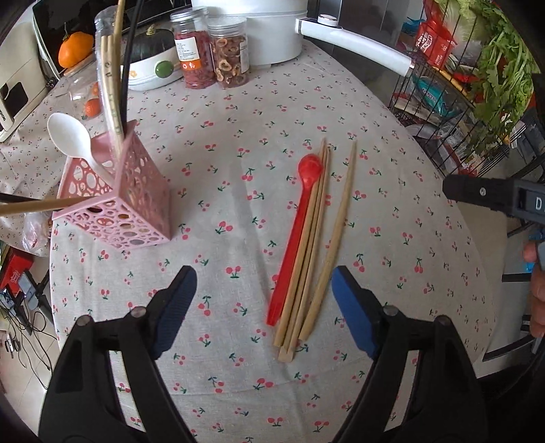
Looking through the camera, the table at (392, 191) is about 21.9 centimetres away.
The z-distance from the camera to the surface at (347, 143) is 25.0 centimetres.
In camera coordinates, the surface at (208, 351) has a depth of 15.2 centimetres.
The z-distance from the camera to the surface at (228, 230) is 20.1 centimetres.
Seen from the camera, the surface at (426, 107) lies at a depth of 30.3 centimetres.
